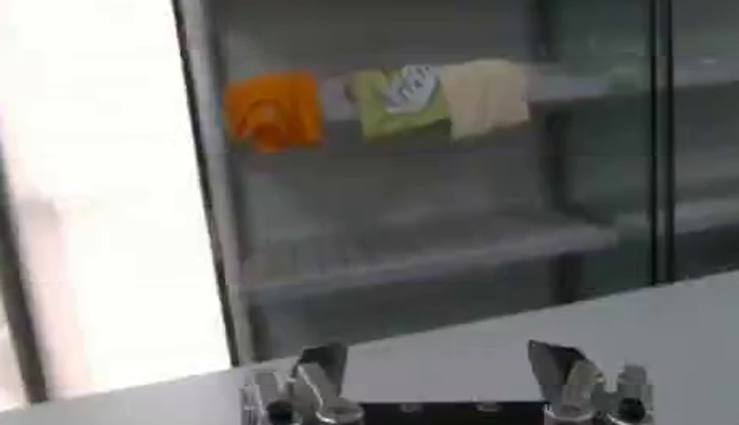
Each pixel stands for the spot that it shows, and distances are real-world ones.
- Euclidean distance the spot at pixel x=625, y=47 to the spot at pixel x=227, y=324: 41.4 in
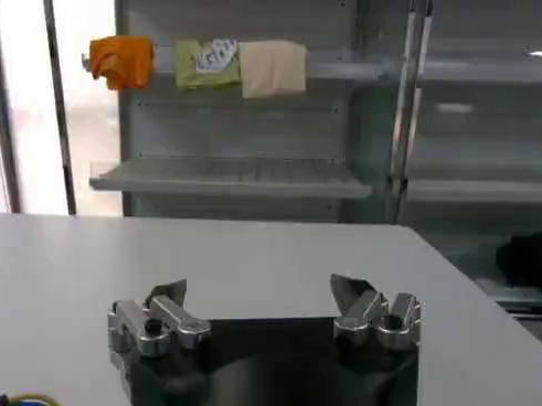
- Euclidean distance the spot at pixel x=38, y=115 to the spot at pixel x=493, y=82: 73.4 in
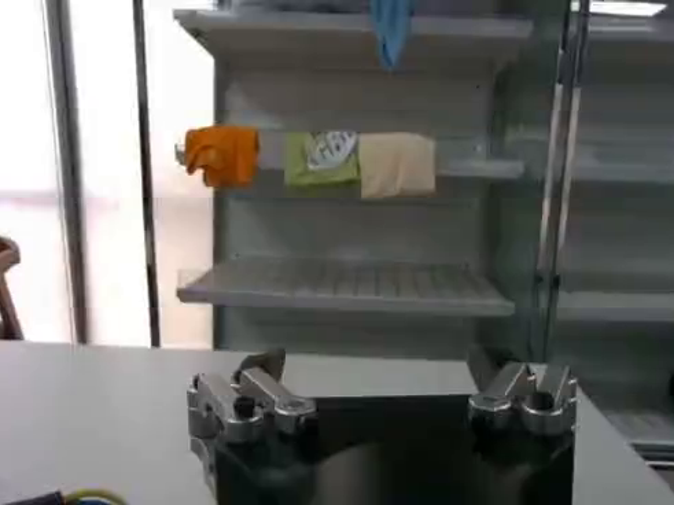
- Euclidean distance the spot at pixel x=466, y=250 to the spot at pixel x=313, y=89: 29.0 in
